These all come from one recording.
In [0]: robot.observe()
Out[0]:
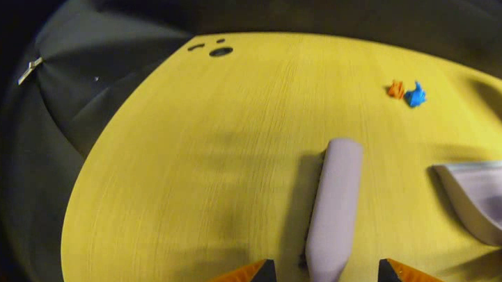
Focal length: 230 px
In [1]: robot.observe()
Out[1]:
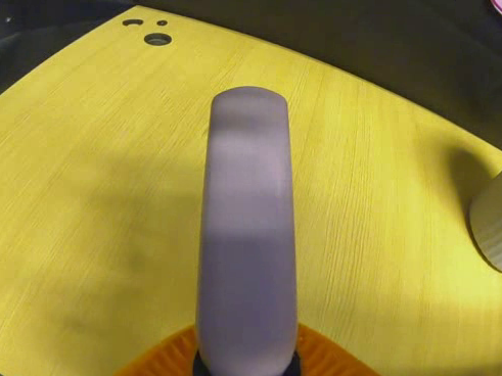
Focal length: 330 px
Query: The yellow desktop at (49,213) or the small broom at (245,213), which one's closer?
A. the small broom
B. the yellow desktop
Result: A.
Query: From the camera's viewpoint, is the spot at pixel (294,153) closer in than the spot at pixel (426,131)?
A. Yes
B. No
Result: A.
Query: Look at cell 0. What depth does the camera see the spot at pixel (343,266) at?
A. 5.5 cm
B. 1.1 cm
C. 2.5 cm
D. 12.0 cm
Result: D.
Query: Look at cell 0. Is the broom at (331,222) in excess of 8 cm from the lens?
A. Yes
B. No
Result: A.
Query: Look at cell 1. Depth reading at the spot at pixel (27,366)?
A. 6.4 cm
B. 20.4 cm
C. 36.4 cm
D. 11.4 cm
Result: B.
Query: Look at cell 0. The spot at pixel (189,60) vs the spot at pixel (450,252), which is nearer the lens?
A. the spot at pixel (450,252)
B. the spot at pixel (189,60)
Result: A.
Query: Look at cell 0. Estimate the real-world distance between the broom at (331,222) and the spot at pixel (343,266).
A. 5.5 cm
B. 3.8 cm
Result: B.
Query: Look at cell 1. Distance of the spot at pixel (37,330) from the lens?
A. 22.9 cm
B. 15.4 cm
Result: A.
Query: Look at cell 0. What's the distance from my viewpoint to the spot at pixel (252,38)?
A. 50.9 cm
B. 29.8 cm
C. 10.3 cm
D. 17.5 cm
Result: A.
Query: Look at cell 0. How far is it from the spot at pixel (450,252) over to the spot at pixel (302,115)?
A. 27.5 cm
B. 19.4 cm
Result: A.
